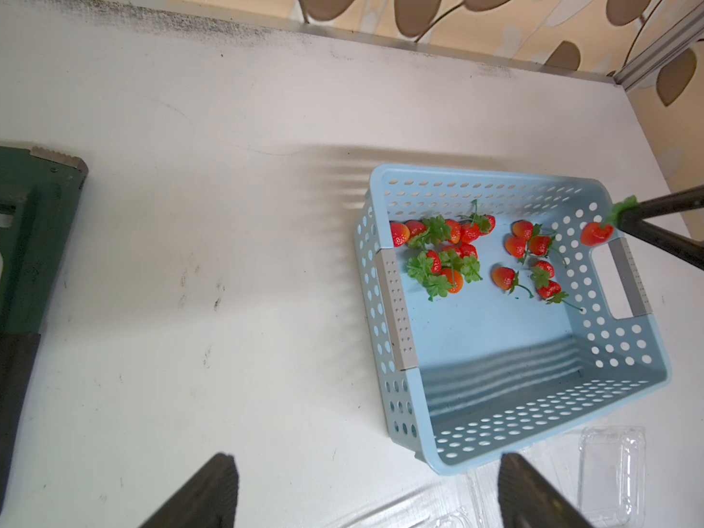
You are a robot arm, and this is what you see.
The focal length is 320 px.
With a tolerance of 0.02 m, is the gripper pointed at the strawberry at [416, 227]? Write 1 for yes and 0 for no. 0
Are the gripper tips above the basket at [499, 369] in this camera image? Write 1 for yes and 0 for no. 0
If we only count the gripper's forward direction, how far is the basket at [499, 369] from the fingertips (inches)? 8.0
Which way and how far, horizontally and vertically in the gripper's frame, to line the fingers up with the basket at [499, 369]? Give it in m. 0.139 right, 0.139 down
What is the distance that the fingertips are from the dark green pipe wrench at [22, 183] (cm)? 27.9
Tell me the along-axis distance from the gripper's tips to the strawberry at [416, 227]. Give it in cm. 26.5
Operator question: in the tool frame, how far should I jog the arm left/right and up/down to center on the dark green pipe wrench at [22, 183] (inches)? 8.9 left, 1.9 up
